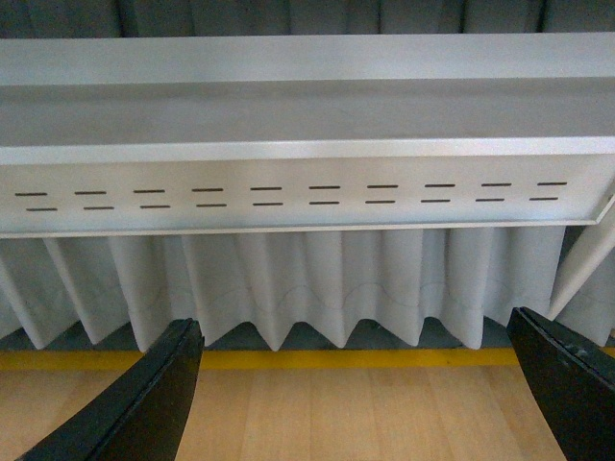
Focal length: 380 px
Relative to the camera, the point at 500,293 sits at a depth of 74.9 cm.
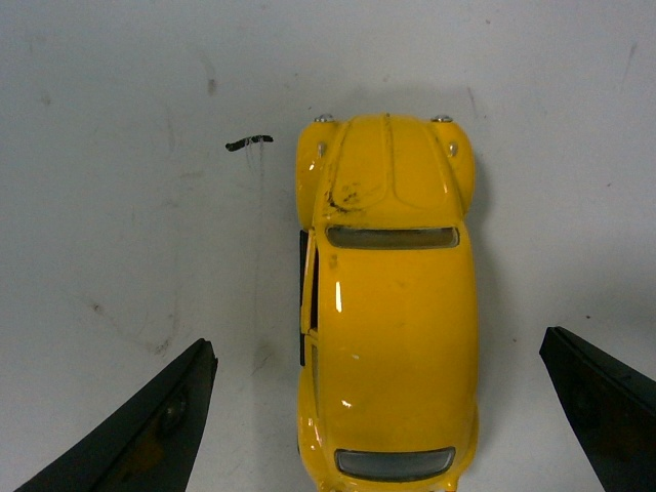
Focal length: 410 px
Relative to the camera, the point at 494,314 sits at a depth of 12.1 cm.
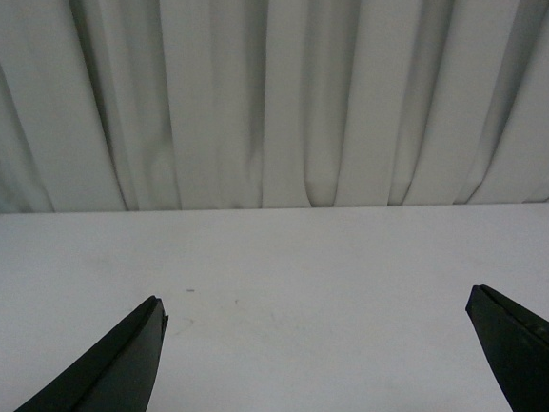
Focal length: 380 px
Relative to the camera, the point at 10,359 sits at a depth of 38.8 cm.
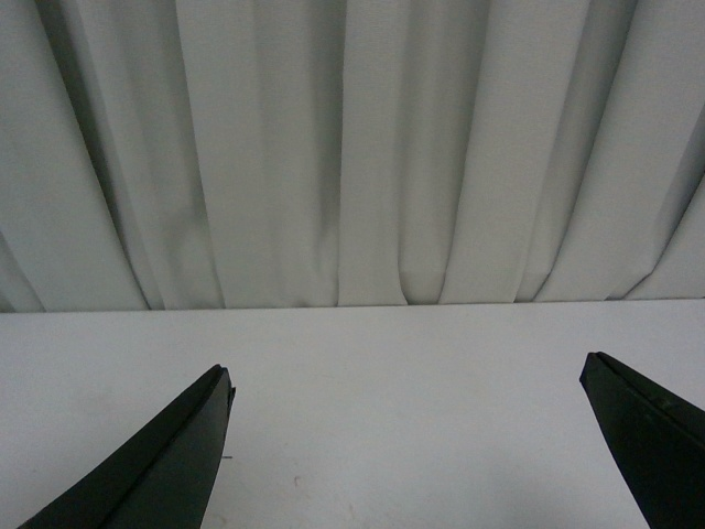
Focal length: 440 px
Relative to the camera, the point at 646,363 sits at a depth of 46.4 cm.
